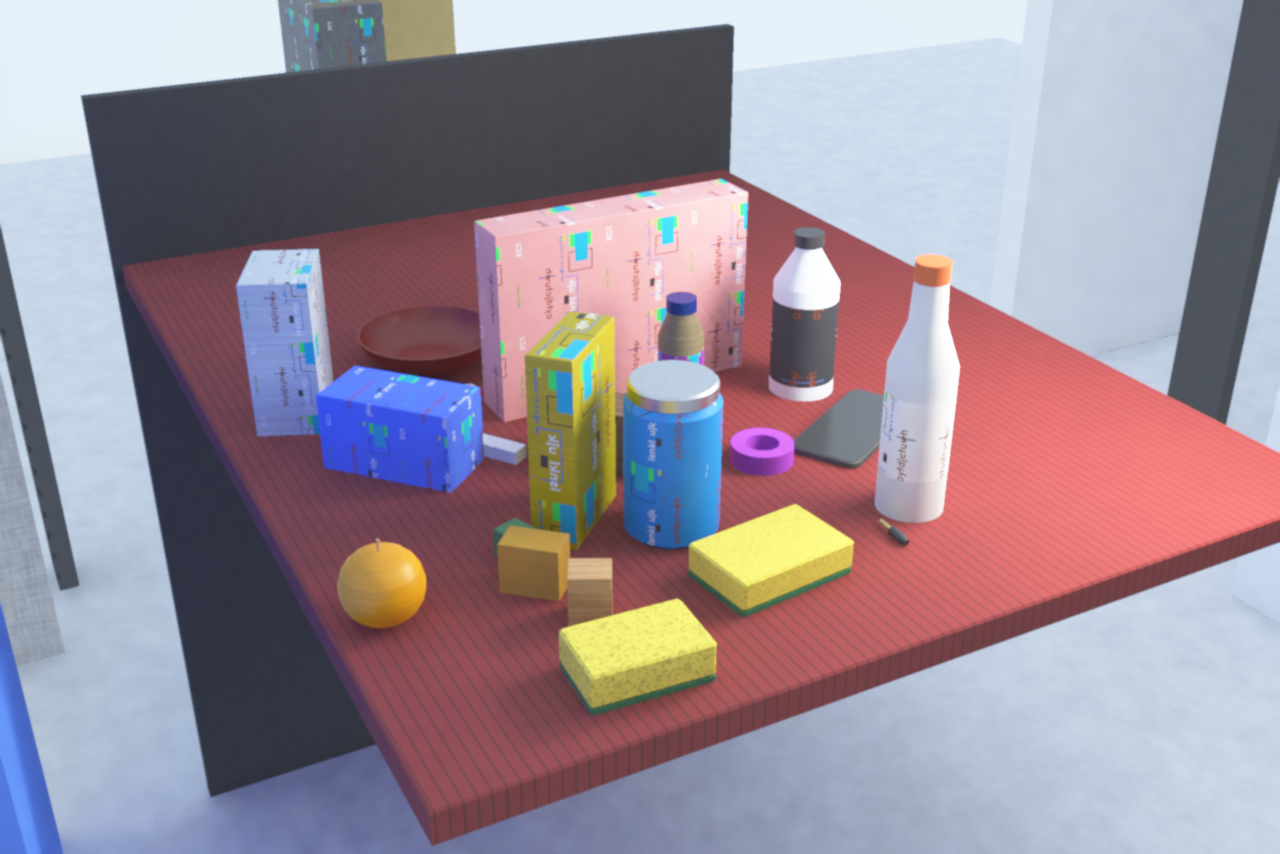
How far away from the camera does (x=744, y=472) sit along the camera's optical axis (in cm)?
130.1

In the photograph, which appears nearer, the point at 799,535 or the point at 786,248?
the point at 799,535

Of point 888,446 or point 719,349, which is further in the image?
point 719,349

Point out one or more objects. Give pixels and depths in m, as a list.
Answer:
- box (610, 278): 1.383 m
- sponge (636, 656): 0.993 m

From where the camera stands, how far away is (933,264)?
1.135 meters

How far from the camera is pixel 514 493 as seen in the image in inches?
49.88

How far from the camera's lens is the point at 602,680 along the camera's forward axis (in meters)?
0.977

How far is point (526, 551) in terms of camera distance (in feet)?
3.611

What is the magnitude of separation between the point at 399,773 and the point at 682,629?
224 millimetres

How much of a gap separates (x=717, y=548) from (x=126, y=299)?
1.019 metres

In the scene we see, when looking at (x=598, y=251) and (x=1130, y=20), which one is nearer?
(x=598, y=251)

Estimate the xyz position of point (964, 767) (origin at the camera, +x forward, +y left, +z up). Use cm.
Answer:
(223.7, -51.8, -54.3)

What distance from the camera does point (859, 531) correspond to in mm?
1209

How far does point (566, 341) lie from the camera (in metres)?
1.136

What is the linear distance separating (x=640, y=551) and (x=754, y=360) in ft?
1.329

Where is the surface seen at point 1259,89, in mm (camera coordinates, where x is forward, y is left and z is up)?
(2796, -1236, 673)

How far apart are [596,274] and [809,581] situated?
411 mm

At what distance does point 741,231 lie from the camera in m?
1.437
